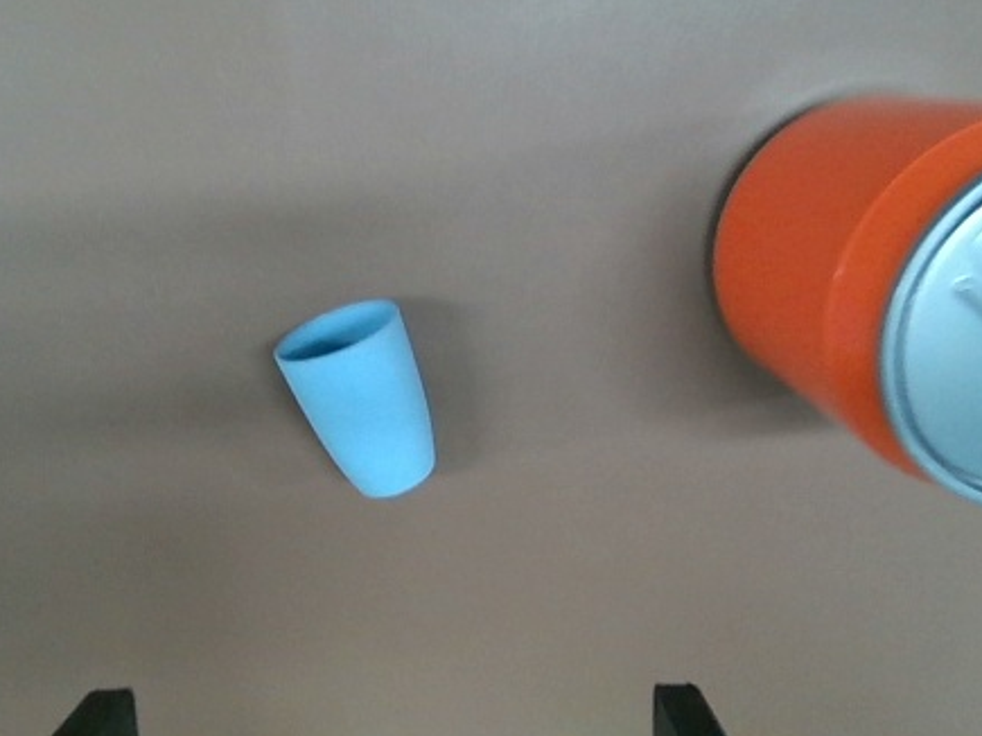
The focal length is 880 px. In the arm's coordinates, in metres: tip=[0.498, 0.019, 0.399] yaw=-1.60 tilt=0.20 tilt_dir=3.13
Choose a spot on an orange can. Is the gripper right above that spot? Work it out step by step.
Orange can: at (942, 269)
Going straight down, the gripper lands at: (426, 273)
Error right in the picture ≈ 0.214 m
Error up in the picture ≈ 0.036 m
Picture right, in the arm's axes = (cos(yaw), sin(yaw)) = (cos(-1.60), sin(-1.60)) = (-0.029, -1.000)
Picture up, in the arm's axes = (-sin(yaw), cos(yaw)) = (1.000, -0.029)
Move = error right × picture right + error up × picture up = 0.214 × (-0.029, -1.000) + 0.036 × (1.000, -0.029) = (0.030, -0.215) m
Target = tip + move = (0.498, 0.019) + (0.030, -0.215) = (0.528, -0.196) m
Distance to move = √(0.030² + (-0.215)²) = 0.217 m
Lined up (within 0.02 m)? 0.217 ≥ 0.02, so no
